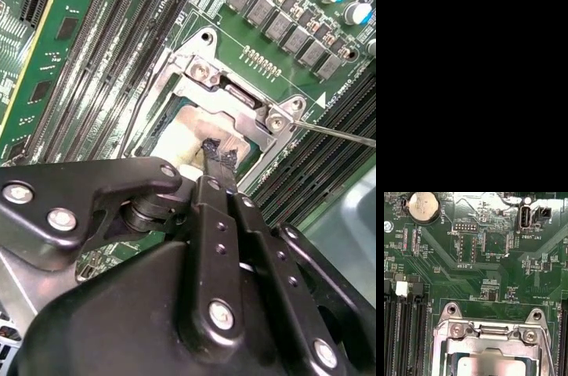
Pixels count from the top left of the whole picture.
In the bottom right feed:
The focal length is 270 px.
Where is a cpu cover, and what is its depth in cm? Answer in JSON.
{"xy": [481, 331], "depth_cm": 17.0}
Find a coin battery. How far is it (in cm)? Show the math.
Location: (423, 205)
Endpoints: (412, 194), (434, 218)
Size in the image = √((434 − 412)² + (218 − 194)²) = 33 px
Real size ≈ 2.1 cm
Depth = focal length × real size ÷ size in the image = 270 × 2.1 ÷ 33 = 17.2 cm
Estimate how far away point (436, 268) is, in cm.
17.7
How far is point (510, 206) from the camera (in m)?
0.177
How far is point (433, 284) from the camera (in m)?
0.177
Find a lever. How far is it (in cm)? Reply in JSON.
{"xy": [550, 365], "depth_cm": 17.2}
